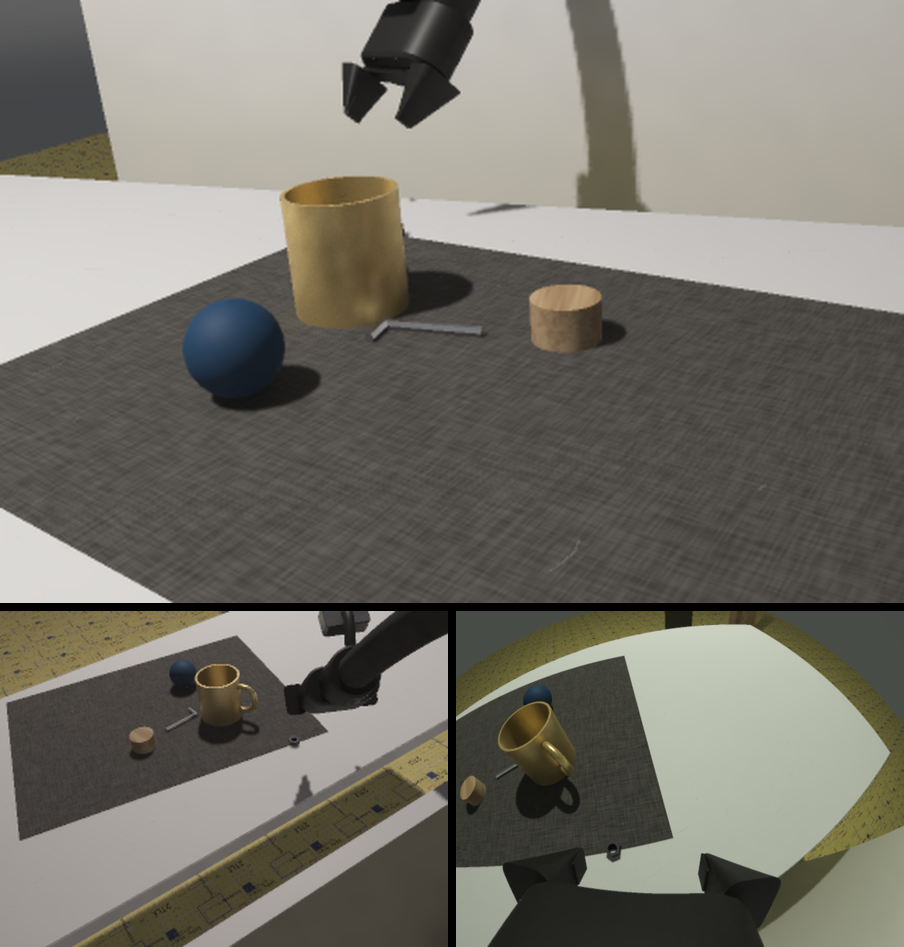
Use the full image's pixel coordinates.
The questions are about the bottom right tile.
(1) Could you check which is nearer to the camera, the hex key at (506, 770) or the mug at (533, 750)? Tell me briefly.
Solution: That would be the mug.
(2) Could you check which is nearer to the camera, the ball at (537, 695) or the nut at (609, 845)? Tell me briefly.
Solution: That would be the nut.
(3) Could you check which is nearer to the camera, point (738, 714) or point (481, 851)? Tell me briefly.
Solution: That would be point (481, 851).
